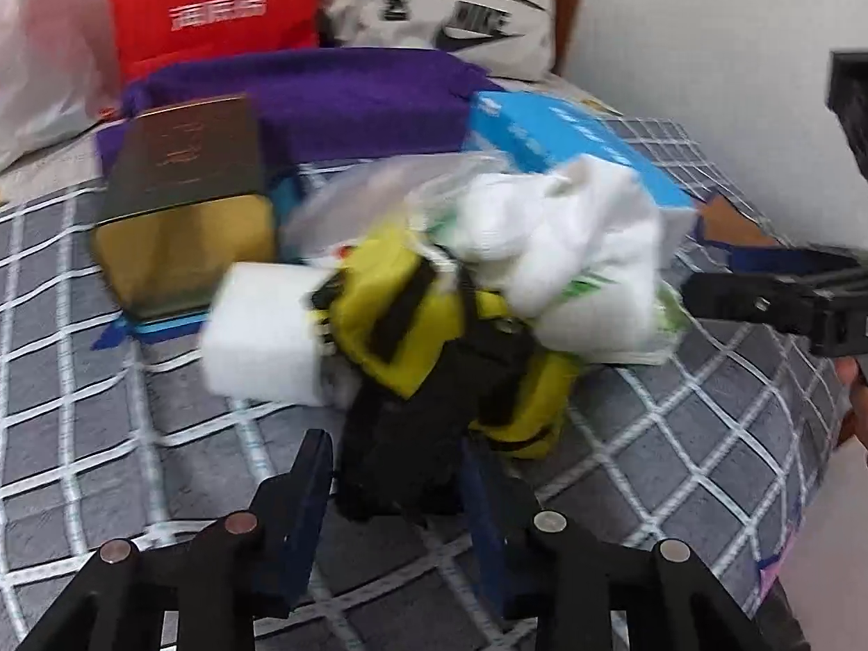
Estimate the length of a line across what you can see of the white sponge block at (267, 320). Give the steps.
Actual size ≈ 5.4 cm
Opposite edges: (264, 402), (270, 264)
Apparent size = √((270 - 264)² + (402 - 264)²) = 138 px
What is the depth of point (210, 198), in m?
0.148
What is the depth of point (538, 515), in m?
0.076
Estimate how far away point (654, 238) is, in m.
0.141
